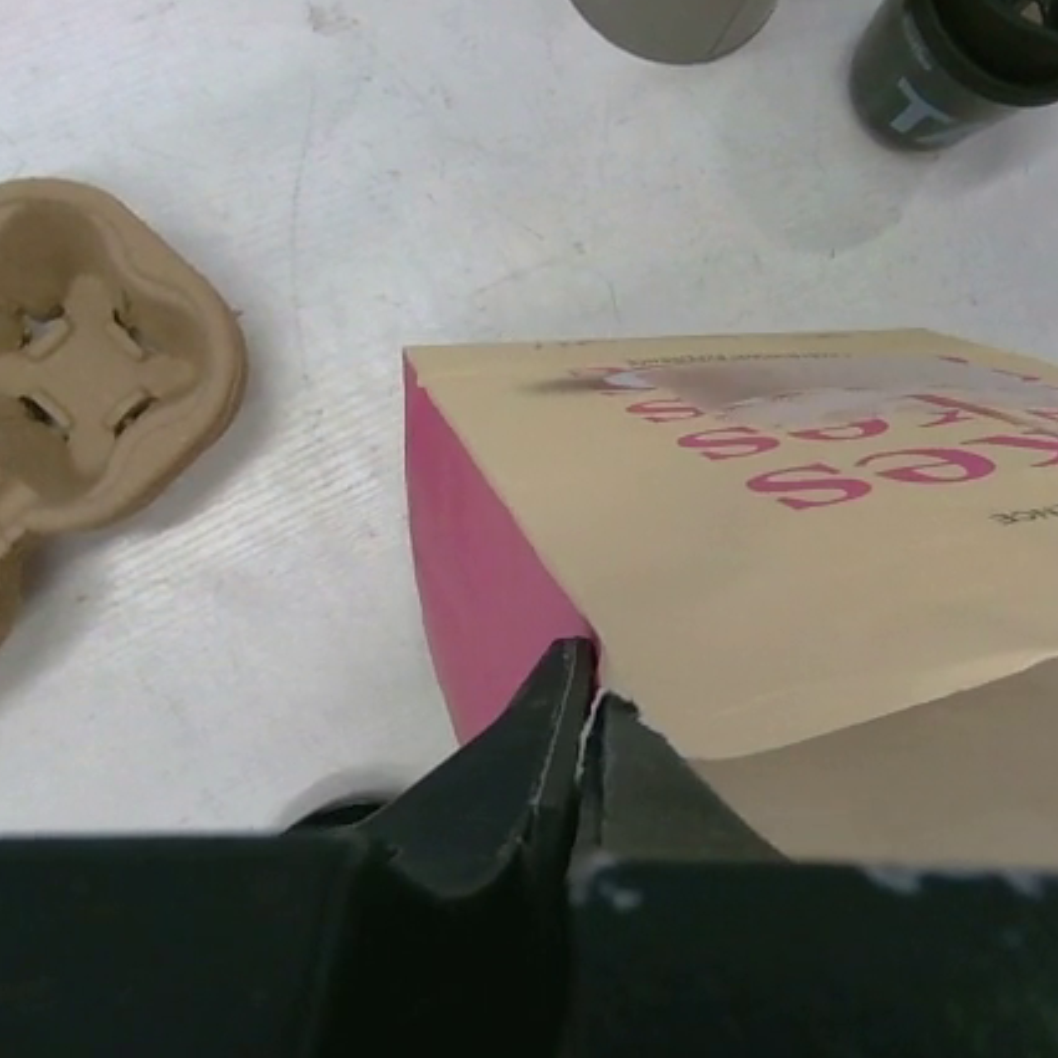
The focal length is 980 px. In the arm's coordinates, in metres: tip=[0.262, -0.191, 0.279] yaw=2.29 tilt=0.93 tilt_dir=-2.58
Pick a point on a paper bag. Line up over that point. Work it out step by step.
Paper bag: at (875, 569)
Where the gripper would land: (484, 616)
Error right in the picture ≈ 0.043 m
Error up in the picture ≈ 0.016 m
Picture right, in the arm's axes = (cos(yaw), sin(yaw)) = (cos(2.29), sin(2.29)) = (-0.659, 0.752)
Picture up, in the arm's axes = (-sin(yaw), cos(yaw)) = (-0.752, -0.659)
Move = error right × picture right + error up × picture up = 0.043 × (-0.659, 0.752) + 0.016 × (-0.752, -0.659) = (-0.040, 0.022) m
Goal = tip + move = (0.262, -0.191) + (-0.040, 0.022) = (0.222, -0.169) m
Distance to move = √((-0.040)² + 0.022²) = 0.046 m
Lined up before the move (within 0.02 m)? 0.046 ≥ 0.02, so no
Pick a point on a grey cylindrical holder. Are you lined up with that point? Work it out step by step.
Grey cylindrical holder: at (671, 6)
Where the gripper would land: (484, 616)
Error right in the picture ≈ 0.066 m
Error up in the picture ≈ 0.242 m
Picture right, in the arm's axes = (cos(yaw), sin(yaw)) = (cos(2.29), sin(2.29)) = (-0.659, 0.752)
Picture up, in the arm's axes = (-sin(yaw), cos(yaw)) = (-0.752, -0.659)
Move = error right × picture right + error up × picture up = 0.066 × (-0.659, 0.752) + 0.242 × (-0.752, -0.659) = (-0.225, -0.110) m
Goal = tip + move = (0.262, -0.191) + (-0.225, -0.110) = (0.037, -0.301) m
Distance to move = √((-0.225)² + (-0.110)²) = 0.250 m
Lined up (within 0.02 m)? 0.250 ≥ 0.02, so no
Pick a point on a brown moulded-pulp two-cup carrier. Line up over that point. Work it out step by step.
Brown moulded-pulp two-cup carrier: at (48, 366)
Where the gripper would land: (484, 616)
Error right in the picture ≈ -0.163 m
Error up in the picture ≈ 0.091 m
Picture right, in the arm's axes = (cos(yaw), sin(yaw)) = (cos(2.29), sin(2.29)) = (-0.659, 0.752)
Picture up, in the arm's axes = (-sin(yaw), cos(yaw)) = (-0.752, -0.659)
Move = error right × picture right + error up × picture up = -0.163 × (-0.659, 0.752) + 0.091 × (-0.752, -0.659) = (0.039, -0.183) m
Goal = tip + move = (0.262, -0.191) + (0.039, -0.183) = (0.301, -0.374) m
Distance to move = √(0.039² + (-0.183)²) = 0.187 m
Lined up before the move (within 0.02 m)? 0.187 ≥ 0.02, so no
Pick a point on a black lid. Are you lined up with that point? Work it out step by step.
Black lid: at (1036, 18)
Where the gripper would land: (484, 616)
Error right in the picture ≈ 0.186 m
Error up in the picture ≈ 0.219 m
Picture right, in the arm's axes = (cos(yaw), sin(yaw)) = (cos(2.29), sin(2.29)) = (-0.659, 0.752)
Picture up, in the arm's axes = (-sin(yaw), cos(yaw)) = (-0.752, -0.659)
Move = error right × picture right + error up × picture up = 0.186 × (-0.659, 0.752) + 0.219 × (-0.752, -0.659) = (-0.287, -0.004) m
Goal = tip + move = (0.262, -0.191) + (-0.287, -0.004) = (-0.025, -0.195) m
Distance to move = √((-0.287)² + (-0.004)²) = 0.287 m
Lined up (within 0.02 m)? 0.287 ≥ 0.02, so no
